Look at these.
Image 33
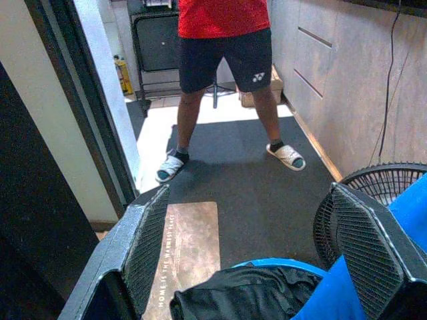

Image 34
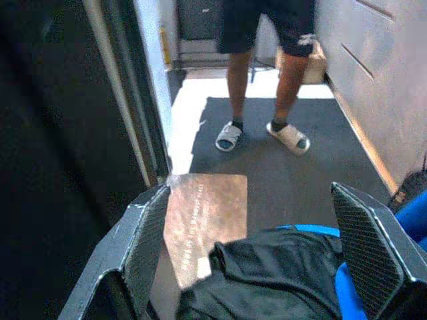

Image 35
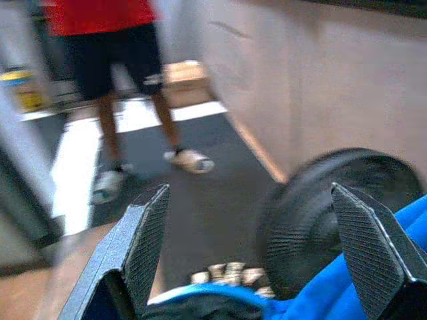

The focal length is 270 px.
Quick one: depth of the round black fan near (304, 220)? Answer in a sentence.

The distance between the camera and the round black fan near (304, 220) comes out to 461 mm.

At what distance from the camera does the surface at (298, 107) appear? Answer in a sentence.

The surface at (298, 107) has a depth from the camera of 924 mm.

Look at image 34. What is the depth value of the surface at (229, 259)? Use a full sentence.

The distance between the camera and the surface at (229, 259) comes out to 322 mm.

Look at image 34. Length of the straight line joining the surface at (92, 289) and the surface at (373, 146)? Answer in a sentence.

The actual distance between the surface at (92, 289) and the surface at (373, 146) is close to 1365 mm.

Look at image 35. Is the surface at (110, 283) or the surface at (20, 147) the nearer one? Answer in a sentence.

Of the surface at (110, 283) and the surface at (20, 147), the one in front from the camera's view is the surface at (110, 283).

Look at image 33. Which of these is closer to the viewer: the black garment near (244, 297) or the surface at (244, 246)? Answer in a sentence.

Of the black garment near (244, 297) and the surface at (244, 246), the camera is closer to the black garment near (244, 297).

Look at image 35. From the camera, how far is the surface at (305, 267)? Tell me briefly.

The surface at (305, 267) is at a depth of 490 mm.

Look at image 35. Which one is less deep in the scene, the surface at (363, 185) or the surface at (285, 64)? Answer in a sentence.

Looking at the surface at (363, 185) and the surface at (285, 64), what sits nearer the lens is the surface at (363, 185).

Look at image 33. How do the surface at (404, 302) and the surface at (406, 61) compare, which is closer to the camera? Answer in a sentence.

Of the surface at (404, 302) and the surface at (406, 61), the shallower in depth is the surface at (404, 302).

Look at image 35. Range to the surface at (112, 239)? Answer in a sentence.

The camera is separated from the surface at (112, 239) by 77 mm.

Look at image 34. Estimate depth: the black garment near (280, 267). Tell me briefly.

The depth of the black garment near (280, 267) is 307 mm.

